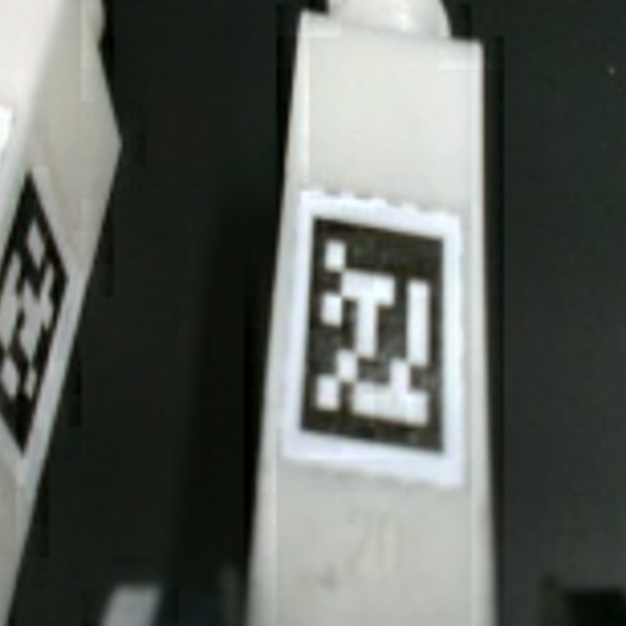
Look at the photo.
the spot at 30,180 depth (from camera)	10.3 centimetres
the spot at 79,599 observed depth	11.0 centimetres
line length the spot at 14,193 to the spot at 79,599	3.9 centimetres
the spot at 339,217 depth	8.7 centimetres
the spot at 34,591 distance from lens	11.0 centimetres
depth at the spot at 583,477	11.6 centimetres
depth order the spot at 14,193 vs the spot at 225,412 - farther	the spot at 225,412
